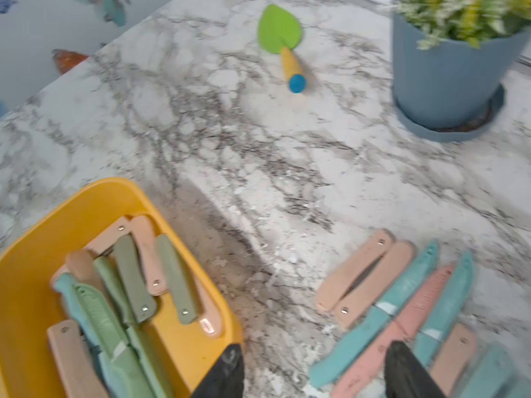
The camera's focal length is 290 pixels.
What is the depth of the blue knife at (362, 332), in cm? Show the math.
Physical size ≈ 16.4 cm
Opposite edges: (312, 385), (438, 253)
Size in the image = √((438 − 312)² + (385 − 253)²) = 182 px
Depth = focal length × physical size ÷ size in the image = 290 × 16.4 ÷ 182 = 26.1 cm
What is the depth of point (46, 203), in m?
0.378
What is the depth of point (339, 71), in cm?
42.1
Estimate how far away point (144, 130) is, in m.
0.415
